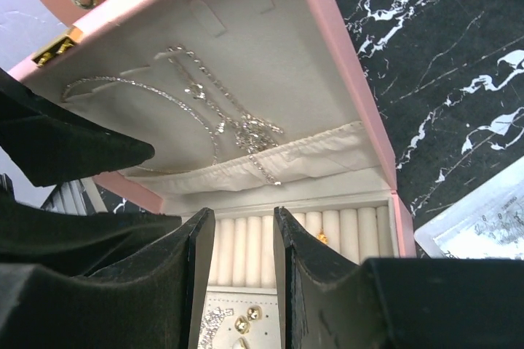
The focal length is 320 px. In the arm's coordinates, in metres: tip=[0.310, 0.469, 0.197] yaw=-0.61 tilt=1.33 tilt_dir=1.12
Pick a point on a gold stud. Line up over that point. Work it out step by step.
Gold stud: at (241, 325)
Where the gripper would land: (352, 261)
Error right in the picture ~ -0.069 m
Error up in the picture ~ -0.052 m
Picture right, in the arm's axes = (cos(yaw), sin(yaw)) = (cos(-0.61), sin(-0.61)) = (0.820, -0.573)
Picture up, in the arm's axes = (-sin(yaw), cos(yaw)) = (0.573, 0.820)
Move = error right * picture right + error up * picture up = -0.069 * (0.820, -0.573) + (-0.052) * (0.573, 0.820) = (-0.086, -0.003) m
New position = tip + move = (0.310, 0.469) + (-0.086, -0.003) = (0.224, 0.466) m
Length of the move = sqrt((-0.086)**2 + (-0.003)**2) = 0.086 m
Already lined up (within 0.02 m)? 0.086 >= 0.02, so no
